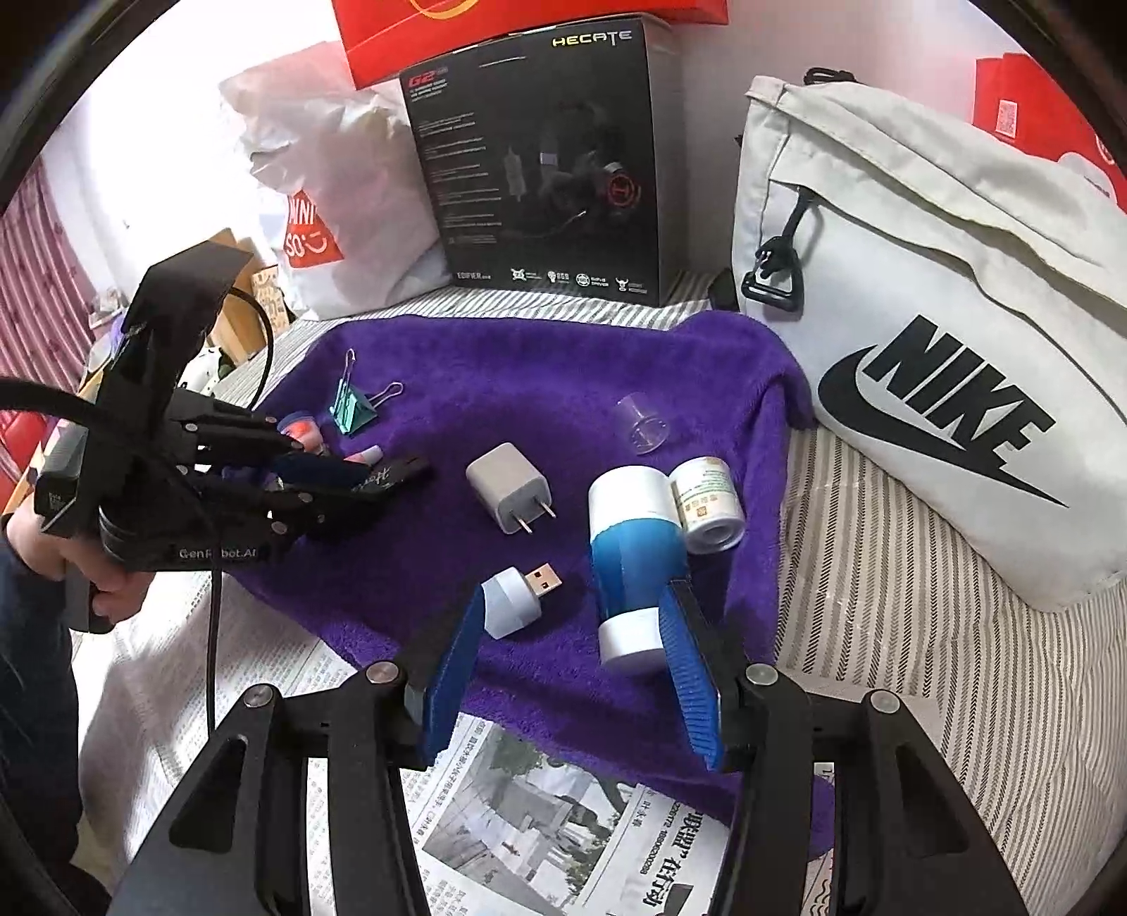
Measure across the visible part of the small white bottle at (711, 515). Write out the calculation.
Real span ≈ 4.1 cm
Edges: (696, 458), (721, 552)
Span in pixels = √((721 − 696)² + (552 − 458)²) = 97 px
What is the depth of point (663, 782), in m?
0.106
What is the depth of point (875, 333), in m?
0.155
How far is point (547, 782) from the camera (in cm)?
13.2
